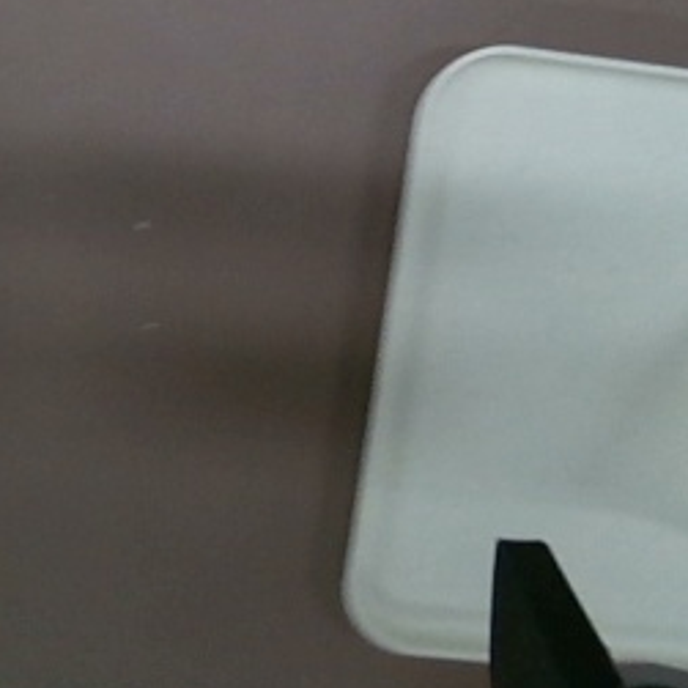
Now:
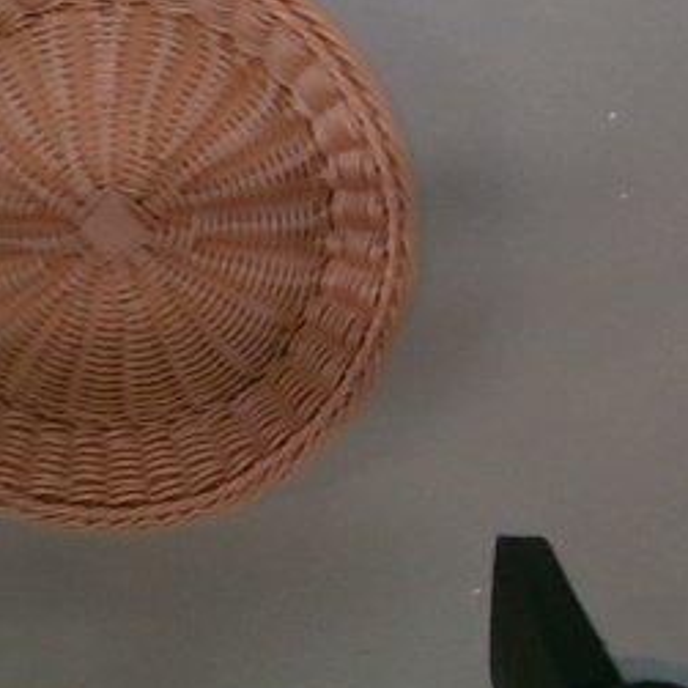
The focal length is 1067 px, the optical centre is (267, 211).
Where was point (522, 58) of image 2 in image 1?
[33, 137]
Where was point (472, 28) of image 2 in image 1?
out of view
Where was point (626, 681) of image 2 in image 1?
on the gripper
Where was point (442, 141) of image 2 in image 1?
out of view
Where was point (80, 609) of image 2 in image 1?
out of view
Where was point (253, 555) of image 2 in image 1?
out of view
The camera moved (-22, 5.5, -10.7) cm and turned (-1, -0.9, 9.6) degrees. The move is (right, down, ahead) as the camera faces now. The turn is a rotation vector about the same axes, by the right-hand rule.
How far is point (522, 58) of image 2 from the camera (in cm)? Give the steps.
Same point in image 1: (33, 137)
Lens distortion: small
Without the rotation = (33, 137) rotated by (1, 0.9, -9.6) degrees = (40, 157)
Parallax in x = 40 - 522 = -482 px
Pixels from centre = 40 - 267 = -227 px
Depth = (focal length * move right - pixels from centre * move ahead) / parallax = (1067 * (-22) - (-227) * (-10.7)) / (-482) = (-23474 - 2428.9) / (-482) = -25902.9 / (-482) = 53.7 cm
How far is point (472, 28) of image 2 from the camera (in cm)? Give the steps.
Same point in image 1: out of view, so can't triangulate
Depth ~ 53.1 cm
